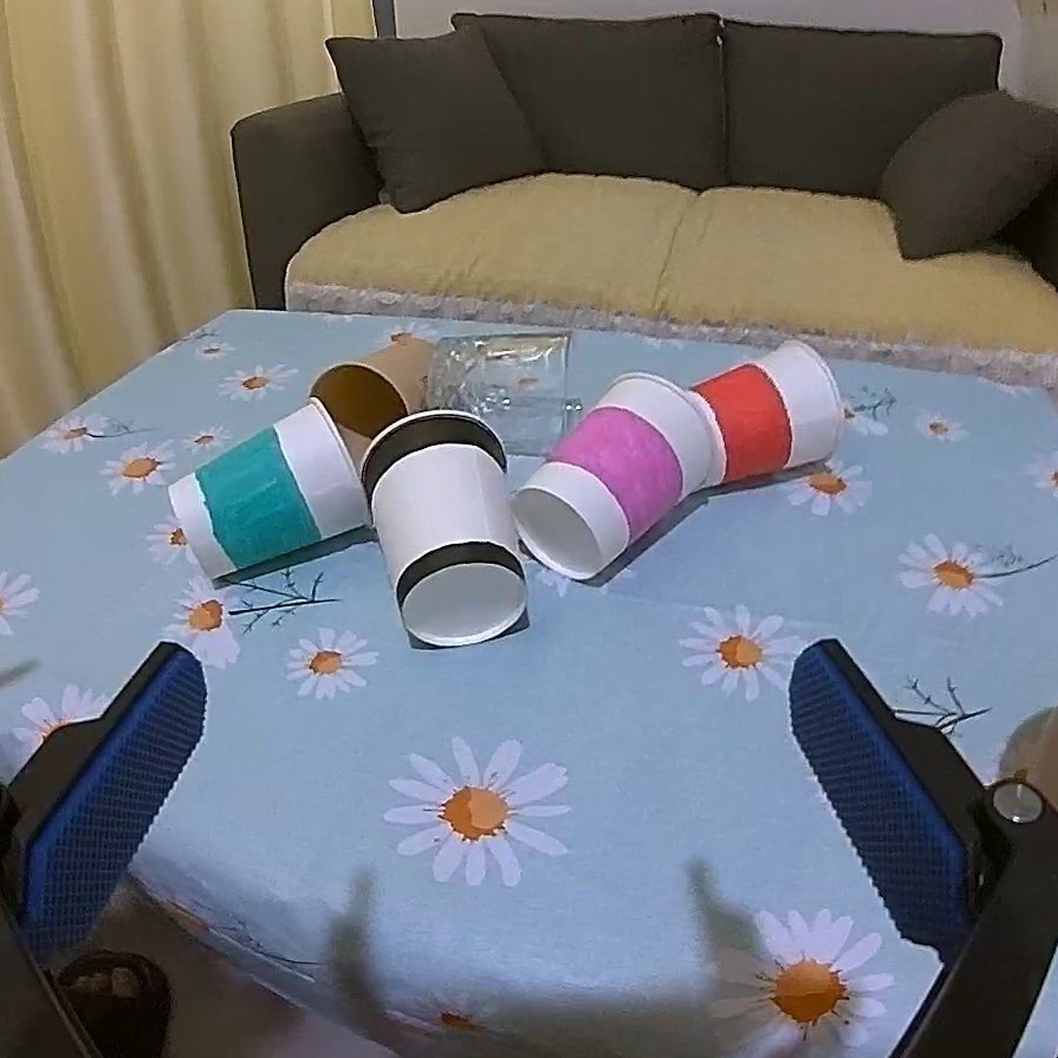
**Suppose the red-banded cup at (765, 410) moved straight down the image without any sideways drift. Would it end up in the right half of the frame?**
yes

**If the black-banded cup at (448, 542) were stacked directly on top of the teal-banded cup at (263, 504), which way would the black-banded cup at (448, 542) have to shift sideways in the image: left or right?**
left

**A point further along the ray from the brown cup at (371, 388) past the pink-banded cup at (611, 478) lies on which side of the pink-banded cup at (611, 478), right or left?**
right

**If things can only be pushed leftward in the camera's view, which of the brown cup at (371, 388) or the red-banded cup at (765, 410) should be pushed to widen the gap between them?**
the brown cup

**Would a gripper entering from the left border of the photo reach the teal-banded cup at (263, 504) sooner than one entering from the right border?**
yes

